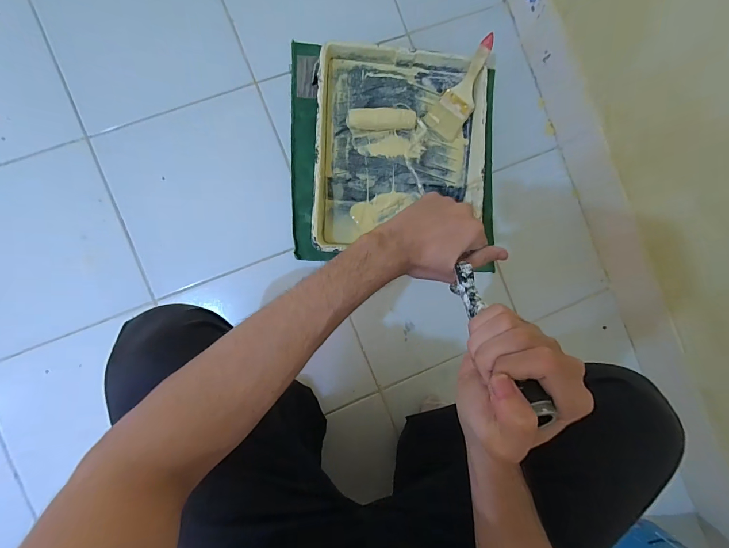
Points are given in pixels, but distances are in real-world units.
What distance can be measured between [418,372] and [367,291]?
0.38 m

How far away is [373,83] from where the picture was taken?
1.975 ft

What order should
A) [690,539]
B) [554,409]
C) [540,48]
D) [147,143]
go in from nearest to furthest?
1. [554,409]
2. [147,143]
3. [540,48]
4. [690,539]

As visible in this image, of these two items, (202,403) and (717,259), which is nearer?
(202,403)

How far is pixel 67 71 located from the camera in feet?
1.88

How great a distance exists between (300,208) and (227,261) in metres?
0.17

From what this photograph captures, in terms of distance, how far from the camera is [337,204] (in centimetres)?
62.2

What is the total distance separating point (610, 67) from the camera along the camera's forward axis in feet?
1.75

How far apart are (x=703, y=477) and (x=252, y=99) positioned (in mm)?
1093

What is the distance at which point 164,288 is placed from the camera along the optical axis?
0.60 meters

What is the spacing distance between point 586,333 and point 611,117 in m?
0.41

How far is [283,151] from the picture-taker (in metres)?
0.62

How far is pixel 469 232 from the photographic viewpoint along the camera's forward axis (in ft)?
1.08

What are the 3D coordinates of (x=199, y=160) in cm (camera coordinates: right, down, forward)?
(-29.5, -20.1, 62.0)

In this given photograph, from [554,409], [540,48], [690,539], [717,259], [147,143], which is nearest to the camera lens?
[554,409]

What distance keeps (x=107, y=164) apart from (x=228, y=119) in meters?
0.21

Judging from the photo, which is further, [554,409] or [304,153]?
[304,153]

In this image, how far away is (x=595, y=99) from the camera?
57.8 centimetres

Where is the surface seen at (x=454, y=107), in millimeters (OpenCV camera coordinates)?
(154, -285, 597)

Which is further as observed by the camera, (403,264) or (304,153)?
(304,153)

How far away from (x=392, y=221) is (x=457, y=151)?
0.35m

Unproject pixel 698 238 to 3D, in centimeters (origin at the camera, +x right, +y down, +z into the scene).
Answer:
(48.7, -5.2, 50.6)

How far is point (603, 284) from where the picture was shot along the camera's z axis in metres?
0.68
